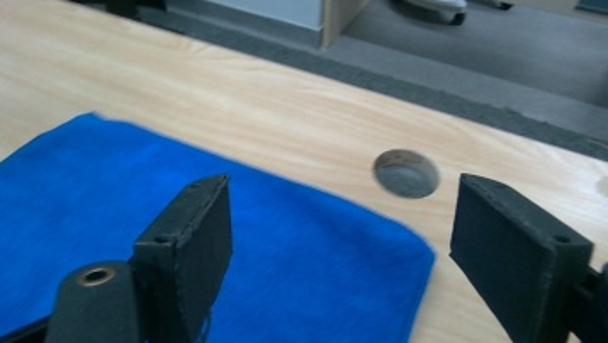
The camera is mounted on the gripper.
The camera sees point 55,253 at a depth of 22 cm.
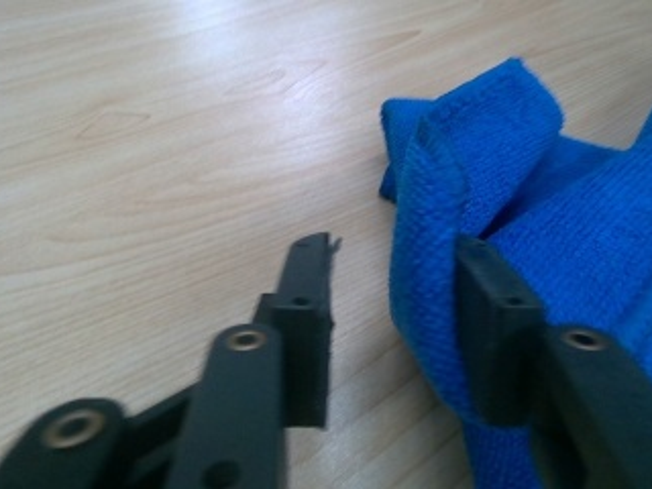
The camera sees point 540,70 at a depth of 25 cm.
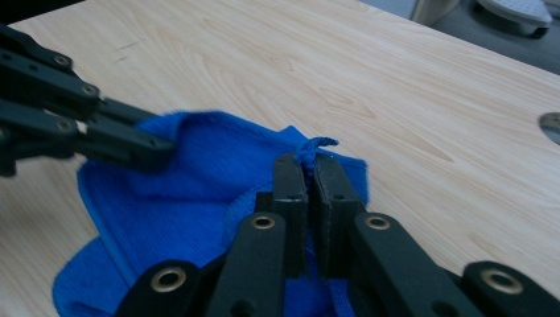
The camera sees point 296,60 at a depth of 31 cm.
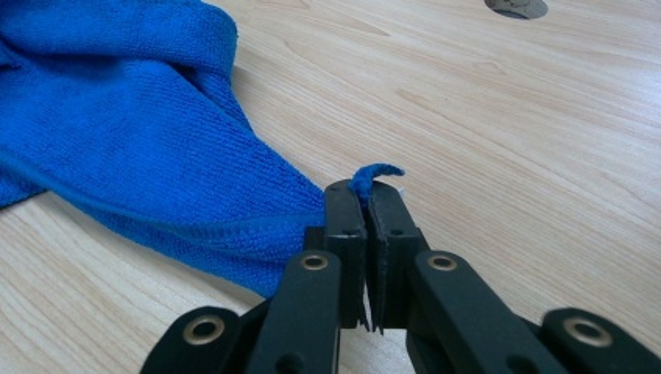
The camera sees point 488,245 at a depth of 15 cm.
